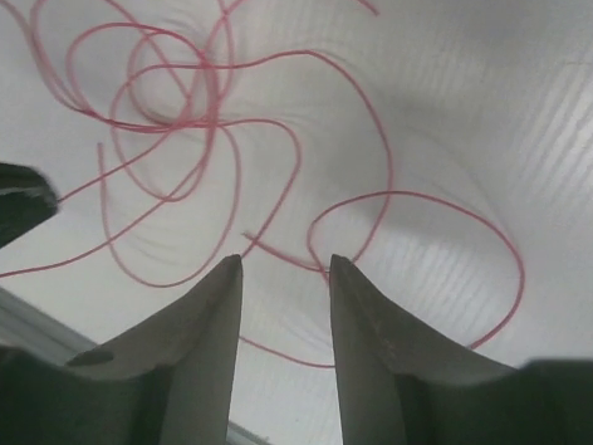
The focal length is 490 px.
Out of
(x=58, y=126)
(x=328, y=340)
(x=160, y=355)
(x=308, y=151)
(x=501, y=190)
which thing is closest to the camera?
(x=160, y=355)

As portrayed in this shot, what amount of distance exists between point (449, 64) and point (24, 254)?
247mm

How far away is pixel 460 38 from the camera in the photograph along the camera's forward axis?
6.84 inches

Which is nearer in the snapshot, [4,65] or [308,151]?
[308,151]

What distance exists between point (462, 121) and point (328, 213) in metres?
0.064

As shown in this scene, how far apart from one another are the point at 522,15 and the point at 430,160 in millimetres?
58

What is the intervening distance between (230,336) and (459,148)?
0.367ft

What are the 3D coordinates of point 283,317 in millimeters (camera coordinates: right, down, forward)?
(-6, 43, 228)

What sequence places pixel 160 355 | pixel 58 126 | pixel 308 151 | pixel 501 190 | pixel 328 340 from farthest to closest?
pixel 58 126 → pixel 328 340 → pixel 308 151 → pixel 501 190 → pixel 160 355

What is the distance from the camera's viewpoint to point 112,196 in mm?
244

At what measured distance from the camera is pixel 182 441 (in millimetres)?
74

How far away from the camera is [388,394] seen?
0.215 ft

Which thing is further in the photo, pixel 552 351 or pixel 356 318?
pixel 552 351

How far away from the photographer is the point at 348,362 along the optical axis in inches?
4.24

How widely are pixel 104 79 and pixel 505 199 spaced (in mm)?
184

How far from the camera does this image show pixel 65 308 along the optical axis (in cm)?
27.9

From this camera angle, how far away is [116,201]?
0.802 ft

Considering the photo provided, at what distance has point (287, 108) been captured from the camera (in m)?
0.201

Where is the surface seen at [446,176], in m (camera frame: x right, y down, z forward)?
(0.057, -0.018, 0.187)

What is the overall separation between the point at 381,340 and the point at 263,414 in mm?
183

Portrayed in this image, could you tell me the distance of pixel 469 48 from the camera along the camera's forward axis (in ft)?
0.570

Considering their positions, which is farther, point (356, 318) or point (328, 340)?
point (328, 340)

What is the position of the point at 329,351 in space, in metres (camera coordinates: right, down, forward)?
(0.015, 0.058, 0.225)
